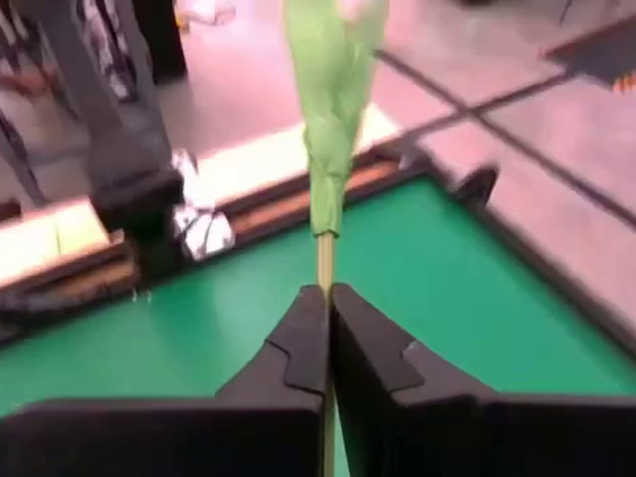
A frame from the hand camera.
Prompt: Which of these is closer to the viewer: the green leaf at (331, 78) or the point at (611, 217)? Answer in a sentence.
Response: Weighing the green leaf at (331, 78) against the point at (611, 217) for camera distance, the nearer is the green leaf at (331, 78).

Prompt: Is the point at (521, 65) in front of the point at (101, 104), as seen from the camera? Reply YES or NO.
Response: NO

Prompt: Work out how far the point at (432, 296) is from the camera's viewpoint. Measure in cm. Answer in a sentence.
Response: Seen from the camera, the point at (432, 296) lies at a depth of 49.3 centimetres.

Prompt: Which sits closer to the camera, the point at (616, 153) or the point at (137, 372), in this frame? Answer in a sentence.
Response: Between the point at (137, 372) and the point at (616, 153), the nearer to the camera turns out to be the point at (137, 372).

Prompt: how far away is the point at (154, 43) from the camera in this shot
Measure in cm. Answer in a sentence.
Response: The distance between the lens and the point at (154, 43) is 219.9 centimetres.

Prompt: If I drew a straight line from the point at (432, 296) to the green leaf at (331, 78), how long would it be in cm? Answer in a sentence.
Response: The vector from the point at (432, 296) to the green leaf at (331, 78) has a length of 40.6 centimetres.

